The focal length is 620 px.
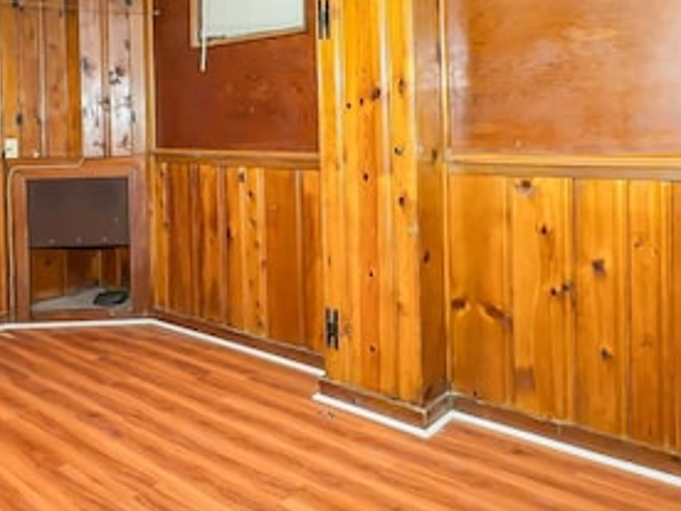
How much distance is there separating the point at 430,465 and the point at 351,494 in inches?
13.6

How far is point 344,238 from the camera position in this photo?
9.04 ft

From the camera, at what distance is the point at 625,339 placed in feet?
7.63

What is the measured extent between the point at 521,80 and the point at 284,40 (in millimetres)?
1309

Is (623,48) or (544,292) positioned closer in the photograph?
(623,48)

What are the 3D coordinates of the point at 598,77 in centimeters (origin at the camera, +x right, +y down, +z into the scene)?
(91, -65, 218)

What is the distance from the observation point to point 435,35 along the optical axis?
2464mm

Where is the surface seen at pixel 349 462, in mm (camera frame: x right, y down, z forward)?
(15, 708, 2418)

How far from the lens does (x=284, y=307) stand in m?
3.37

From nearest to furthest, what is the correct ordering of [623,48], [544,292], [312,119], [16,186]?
[623,48] → [544,292] → [312,119] → [16,186]

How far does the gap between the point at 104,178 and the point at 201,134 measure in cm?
76

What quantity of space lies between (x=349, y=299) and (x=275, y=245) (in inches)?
28.8

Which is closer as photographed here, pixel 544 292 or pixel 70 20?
pixel 544 292

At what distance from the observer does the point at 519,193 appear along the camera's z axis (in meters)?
2.45

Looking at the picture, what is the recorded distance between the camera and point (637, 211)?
7.23ft

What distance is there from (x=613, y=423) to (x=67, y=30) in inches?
140

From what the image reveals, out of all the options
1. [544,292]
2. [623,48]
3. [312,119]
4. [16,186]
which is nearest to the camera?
[623,48]

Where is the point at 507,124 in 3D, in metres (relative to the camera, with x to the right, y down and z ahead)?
(0.65, -0.54, 2.42)

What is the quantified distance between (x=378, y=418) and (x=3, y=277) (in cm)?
256

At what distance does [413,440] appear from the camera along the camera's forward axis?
259cm

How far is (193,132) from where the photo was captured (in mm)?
3588

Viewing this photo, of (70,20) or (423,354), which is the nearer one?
(423,354)

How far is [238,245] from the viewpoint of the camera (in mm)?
3509
